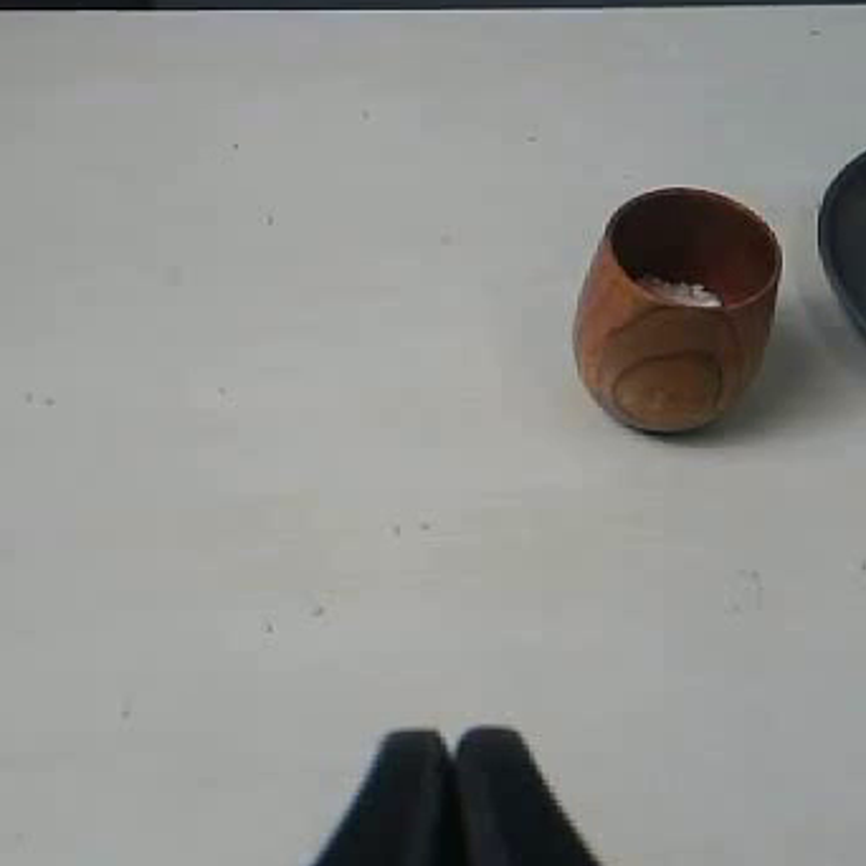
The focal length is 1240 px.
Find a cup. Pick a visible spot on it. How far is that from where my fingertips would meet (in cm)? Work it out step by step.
Where the fingertips would meet: pixel (454, 825), depth ≈ 12.0 cm
Cup: pixel (669, 358), depth ≈ 45.7 cm
Forward = object depth − fingertip depth = 45.7 − 12.0 = 33.7 cm
Right of the fingertips ≈ 8.4 cm
Down from the fingertips ≈ -8.1 cm
Straight-line distance = √(forward² + right² + down²) = √(33.7² + 8.4² + (-8.1)²) = 35.7 cm
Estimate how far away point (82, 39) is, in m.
0.636
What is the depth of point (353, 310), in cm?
53.6
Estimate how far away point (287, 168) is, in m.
0.588
